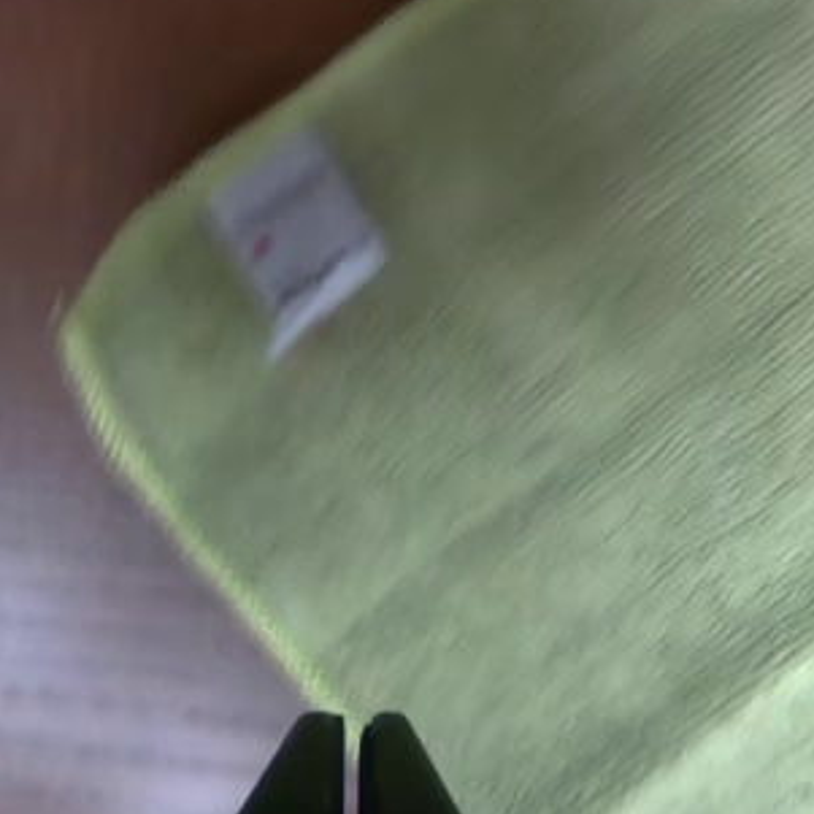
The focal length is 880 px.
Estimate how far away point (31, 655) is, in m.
0.158
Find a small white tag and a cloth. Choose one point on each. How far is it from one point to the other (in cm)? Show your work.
Small white tag: pixel (290, 217), depth ≈ 15.0 cm
Cloth: pixel (704, 496), depth ≈ 16.9 cm
Difference across the image ≈ 9.2 cm
Depth difference = 16.9 - 15.0 = 1.9 cm
Total distance = sqrt(difference across the image^2 + depth difference^2) = sqrt(9.2^2 + 1.9^2) = 9.4 cm
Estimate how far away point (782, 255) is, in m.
0.163
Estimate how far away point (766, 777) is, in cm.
18.3
